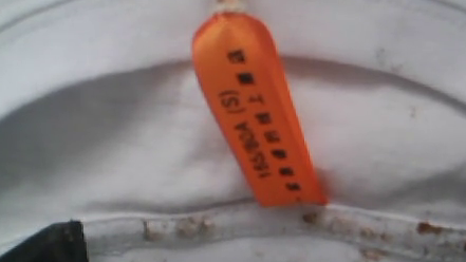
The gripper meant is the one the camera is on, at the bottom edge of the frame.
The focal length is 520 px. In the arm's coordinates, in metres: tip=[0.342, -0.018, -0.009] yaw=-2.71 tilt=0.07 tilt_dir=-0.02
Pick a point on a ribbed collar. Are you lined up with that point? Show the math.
Ribbed collar: pixel (298, 251)
Spot straight below the gripper: (294, 236)
Offset right in the image ≈ 0.001 m
Offset up in the image ≈ -0.005 m
Image right, in the arm's axes = (cos(yaw), sin(yaw)) = (cos(-2.71), sin(-2.71)) = (-0.908, -0.418)
Image up, in the arm's axes = (-sin(yaw), cos(yaw)) = (0.418, -0.908)
Move = offset right × image right + offset up × image up = 0.001 × (-0.908, -0.418) + (-0.005) × (0.418, -0.908) = (-0.003, 0.004) m
Target = tip + move = (0.342, -0.018) + (-0.003, 0.004) = (0.339, -0.014) m
Length of the move = √((-0.003)² + 0.004²) = 0.005 m
Lined up (within 0.02 m)? 0.005 < 0.02, so yes
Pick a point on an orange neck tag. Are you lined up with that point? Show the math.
Orange neck tag: pixel (257, 113)
Spot straight below the gripper: (294, 236)
Offset right in the image ≈ -0.007 m
Offset up in the image ≈ 0.036 m
Image right, in the arm's axes = (cos(yaw), sin(yaw)) = (cos(-2.71), sin(-2.71)) = (-0.908, -0.418)
Image up, in the arm's axes = (-sin(yaw), cos(yaw)) = (0.418, -0.908)
Move = offset right × image right + offset up × image up = -0.007 × (-0.908, -0.418) + 0.036 × (0.418, -0.908) = (0.021, -0.030) m
Target = tip + move = (0.342, -0.018) + (0.021, -0.030) = (0.363, -0.048) m
Length of the move = √(0.021² + (-0.030)²) = 0.037 m
Lined up (within 0.02 m)? 0.037 ≥ 0.02, so no
